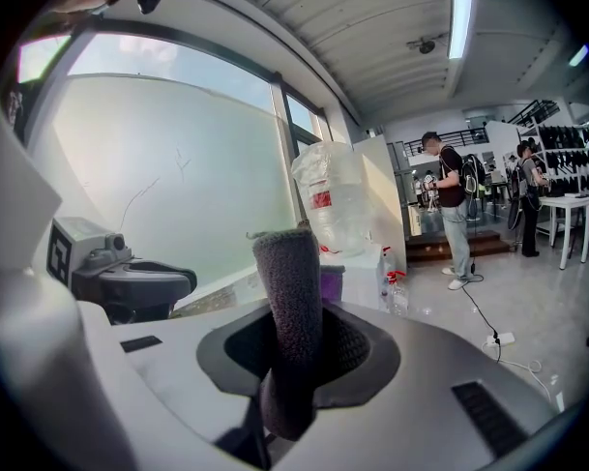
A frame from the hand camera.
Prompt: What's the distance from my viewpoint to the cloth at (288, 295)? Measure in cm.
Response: 7.5cm from the camera.

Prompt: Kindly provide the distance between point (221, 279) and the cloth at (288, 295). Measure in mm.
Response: ~796mm

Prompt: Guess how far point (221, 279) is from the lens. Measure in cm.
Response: 73.7cm.

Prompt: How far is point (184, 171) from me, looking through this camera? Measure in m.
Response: The depth is 0.598m.

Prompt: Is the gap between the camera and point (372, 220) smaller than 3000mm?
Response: Yes

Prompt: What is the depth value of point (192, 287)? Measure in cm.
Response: 14.4cm.

